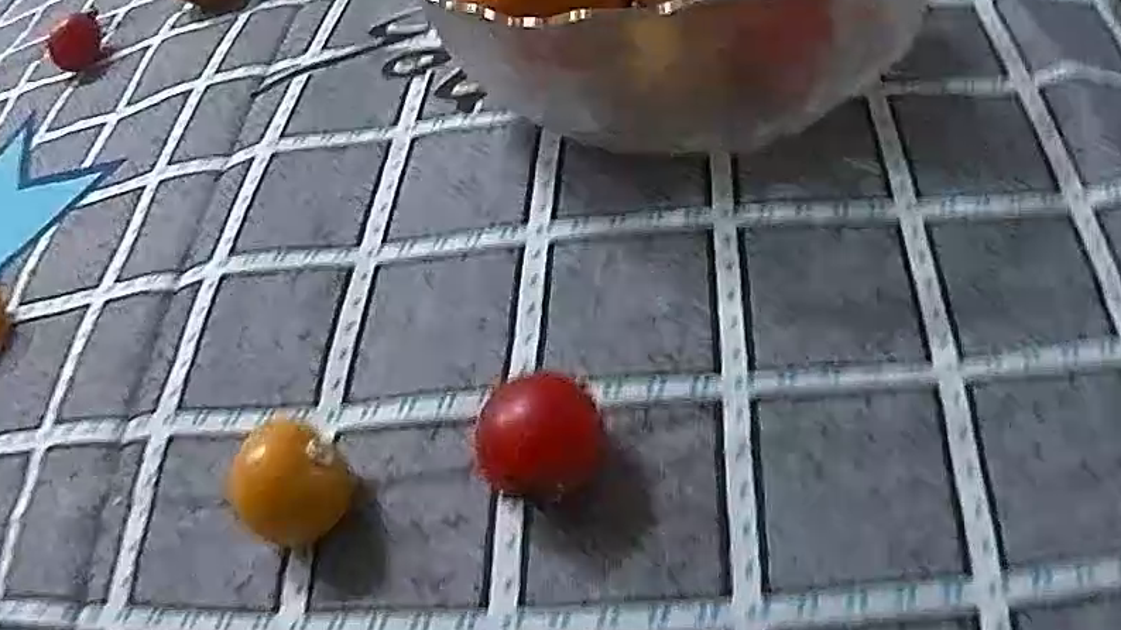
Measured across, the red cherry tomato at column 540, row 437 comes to 21 mm.
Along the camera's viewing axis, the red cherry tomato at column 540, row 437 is 135 mm out.
